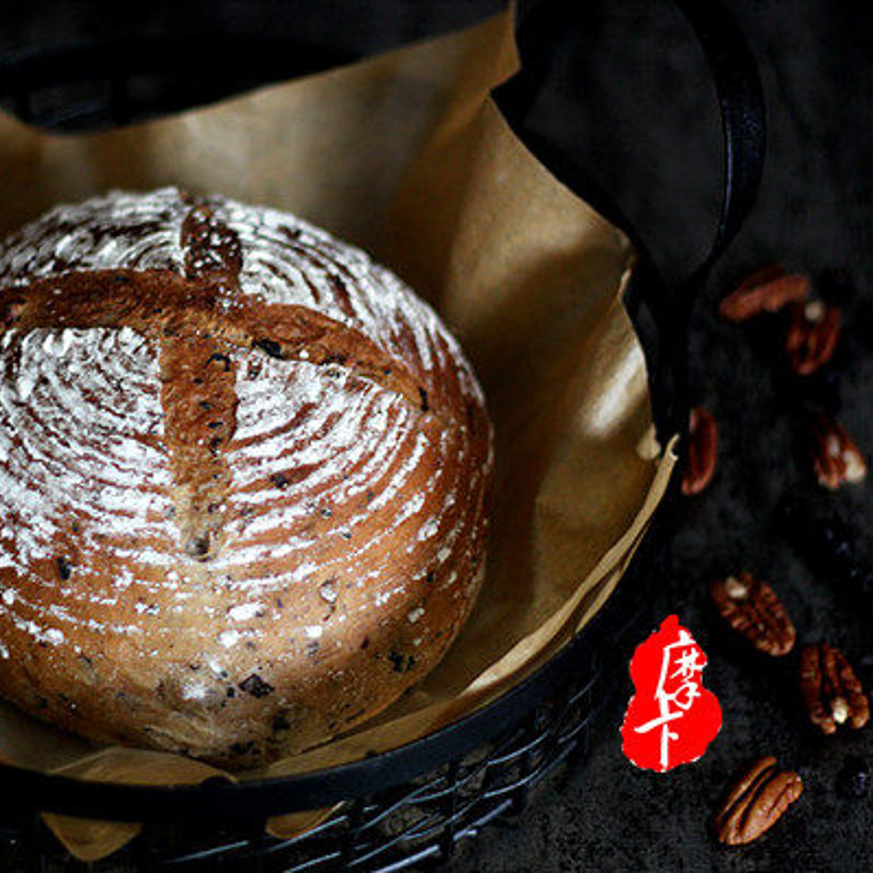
Question: depth of the spot at (x=333, y=309)
Use mm. A rough figure will do.
Answer: 592 mm

Question: quick q: the round bread loaf under 240 mm from the cam? (yes/no)
Answer: No

Question: Estimate how far the round bread loaf at (x=182, y=478) lies from the pecan half at (x=764, y=294) in the physical scene. Use mm. A rough figure will do.
Answer: 259 mm

Question: checking depth order, the spot at (x=447, y=195) or the spot at (x=138, y=324) nearer the camera?
Answer: The spot at (x=138, y=324)

Question: Estimate the camera's range to the spot at (x=364, y=167). Use mm. A rough figure will do.
Answer: 686 mm

Question: What depth does the camera see the pecan half at (x=764, y=294) at, in mm? A rough figure will do.
Answer: 722 mm

